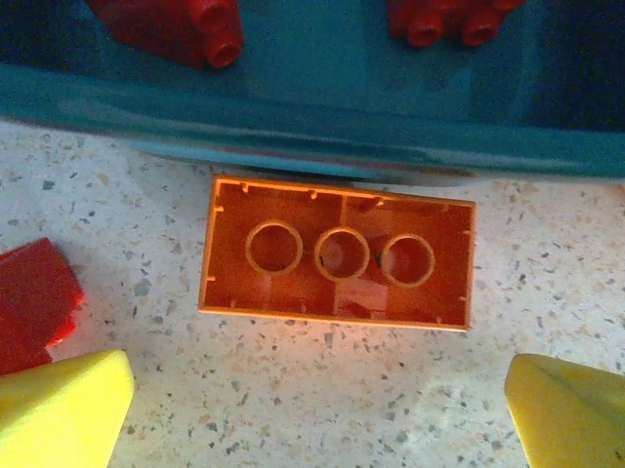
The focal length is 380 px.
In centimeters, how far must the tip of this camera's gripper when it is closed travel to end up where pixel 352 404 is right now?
2.4

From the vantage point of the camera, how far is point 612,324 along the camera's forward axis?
11.8 centimetres

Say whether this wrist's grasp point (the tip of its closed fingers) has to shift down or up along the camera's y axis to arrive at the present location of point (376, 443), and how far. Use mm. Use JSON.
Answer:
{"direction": "down", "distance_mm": 26}

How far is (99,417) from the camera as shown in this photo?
0.081 metres

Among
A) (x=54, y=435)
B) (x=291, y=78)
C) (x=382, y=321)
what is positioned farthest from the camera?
(x=291, y=78)

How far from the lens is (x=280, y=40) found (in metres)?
0.110

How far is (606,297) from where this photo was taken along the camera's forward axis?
119 millimetres

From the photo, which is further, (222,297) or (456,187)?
(456,187)

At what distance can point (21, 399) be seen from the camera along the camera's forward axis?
6.8cm

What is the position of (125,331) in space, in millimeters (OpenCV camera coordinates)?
(-52, 27, 104)

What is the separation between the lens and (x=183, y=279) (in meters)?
0.107

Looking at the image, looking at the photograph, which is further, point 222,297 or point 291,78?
point 291,78

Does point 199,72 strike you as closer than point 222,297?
No

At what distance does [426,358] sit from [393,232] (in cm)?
4.1

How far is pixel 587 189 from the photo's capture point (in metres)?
0.121

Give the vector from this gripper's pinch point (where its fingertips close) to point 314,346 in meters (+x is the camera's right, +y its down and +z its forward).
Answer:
(-0.001, -0.002, 0.016)

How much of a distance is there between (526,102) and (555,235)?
0.042 metres

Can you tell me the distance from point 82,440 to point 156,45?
3.79 inches

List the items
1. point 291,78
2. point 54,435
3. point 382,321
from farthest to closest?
point 291,78 > point 382,321 > point 54,435

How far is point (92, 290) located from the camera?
0.343 feet

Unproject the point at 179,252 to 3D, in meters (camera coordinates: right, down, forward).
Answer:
(-0.038, 0.005, 0.107)

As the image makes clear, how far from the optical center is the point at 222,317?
107mm

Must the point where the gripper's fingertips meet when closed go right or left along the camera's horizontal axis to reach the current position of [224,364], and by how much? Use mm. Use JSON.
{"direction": "left", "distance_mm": 26}

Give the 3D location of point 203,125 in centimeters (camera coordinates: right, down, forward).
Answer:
(-1.3, -1.3, 4.5)

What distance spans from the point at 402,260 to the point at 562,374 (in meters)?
0.042

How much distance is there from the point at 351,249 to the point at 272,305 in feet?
0.078

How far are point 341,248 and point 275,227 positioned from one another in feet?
0.059
